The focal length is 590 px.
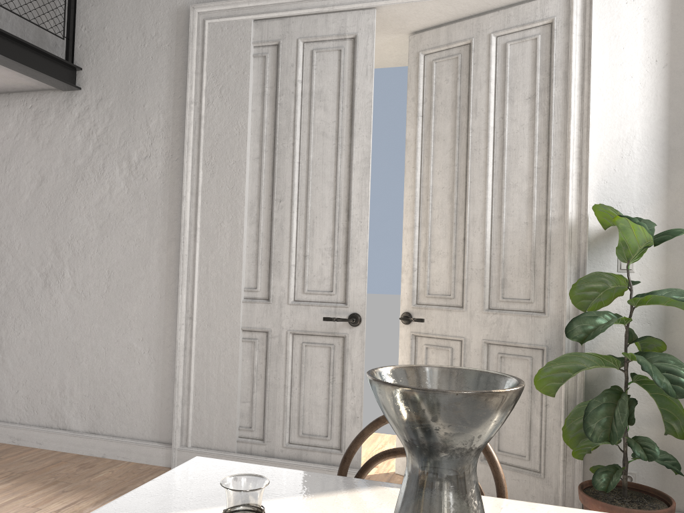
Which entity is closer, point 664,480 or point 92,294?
point 664,480

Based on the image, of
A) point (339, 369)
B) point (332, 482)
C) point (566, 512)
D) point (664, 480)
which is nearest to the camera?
point (566, 512)

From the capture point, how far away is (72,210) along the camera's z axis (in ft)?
13.2

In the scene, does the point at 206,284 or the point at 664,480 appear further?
the point at 206,284

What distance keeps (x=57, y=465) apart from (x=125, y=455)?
0.40 m

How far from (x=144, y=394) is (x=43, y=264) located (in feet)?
3.88

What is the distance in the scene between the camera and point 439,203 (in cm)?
364

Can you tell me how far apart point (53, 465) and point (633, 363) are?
11.2ft

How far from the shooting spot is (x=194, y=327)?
3.72m

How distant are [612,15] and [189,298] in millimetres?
2885

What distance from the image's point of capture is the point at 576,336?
258 cm

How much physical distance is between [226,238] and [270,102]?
884 millimetres

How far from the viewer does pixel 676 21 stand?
299 cm

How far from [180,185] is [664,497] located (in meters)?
3.14

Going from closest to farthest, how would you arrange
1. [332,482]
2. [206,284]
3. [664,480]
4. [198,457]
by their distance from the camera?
[332,482], [198,457], [664,480], [206,284]

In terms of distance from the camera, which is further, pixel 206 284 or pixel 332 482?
pixel 206 284

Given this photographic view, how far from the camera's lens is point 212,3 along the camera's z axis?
146 inches

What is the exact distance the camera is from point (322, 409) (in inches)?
138

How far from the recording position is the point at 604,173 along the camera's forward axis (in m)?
3.06

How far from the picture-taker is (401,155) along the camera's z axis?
143 ft

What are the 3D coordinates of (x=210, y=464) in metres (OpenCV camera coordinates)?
(-0.31, 0.48, 1.40)

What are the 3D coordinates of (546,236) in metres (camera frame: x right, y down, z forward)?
(1.10, -0.14, 3.20)

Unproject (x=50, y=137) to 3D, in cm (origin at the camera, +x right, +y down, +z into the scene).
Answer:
(-203, -86, 412)
